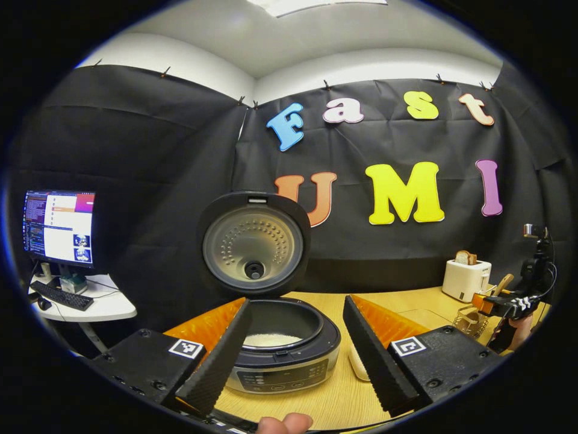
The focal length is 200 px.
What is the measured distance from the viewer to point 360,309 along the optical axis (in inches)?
4.45

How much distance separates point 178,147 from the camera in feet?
2.63

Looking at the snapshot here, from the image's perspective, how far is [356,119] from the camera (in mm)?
794

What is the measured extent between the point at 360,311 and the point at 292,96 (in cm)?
128.8

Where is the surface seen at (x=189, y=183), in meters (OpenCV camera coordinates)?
(-0.513, -0.195, 0.879)

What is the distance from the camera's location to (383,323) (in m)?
0.09

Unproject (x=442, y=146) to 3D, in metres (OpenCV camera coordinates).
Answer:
(0.667, -0.358, 0.579)

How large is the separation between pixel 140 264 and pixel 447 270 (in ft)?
4.35

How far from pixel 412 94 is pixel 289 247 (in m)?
1.04

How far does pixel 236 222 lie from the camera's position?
1.062 ft

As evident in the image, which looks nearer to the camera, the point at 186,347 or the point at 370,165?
the point at 186,347

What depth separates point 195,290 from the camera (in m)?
0.86

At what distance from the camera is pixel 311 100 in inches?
36.41

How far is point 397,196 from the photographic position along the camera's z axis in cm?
68.3

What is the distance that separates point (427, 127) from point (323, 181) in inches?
23.73

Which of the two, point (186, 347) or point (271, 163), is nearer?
point (186, 347)

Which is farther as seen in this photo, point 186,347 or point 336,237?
point 336,237

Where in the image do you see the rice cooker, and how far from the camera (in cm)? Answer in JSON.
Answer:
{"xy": [277, 347], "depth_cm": 18.3}

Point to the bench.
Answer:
[332,404]
